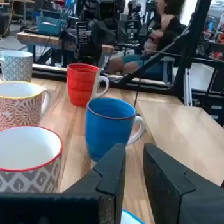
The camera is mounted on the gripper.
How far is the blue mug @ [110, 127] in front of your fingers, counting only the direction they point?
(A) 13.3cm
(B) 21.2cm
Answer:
B
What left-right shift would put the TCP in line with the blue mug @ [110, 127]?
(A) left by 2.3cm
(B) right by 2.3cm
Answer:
A
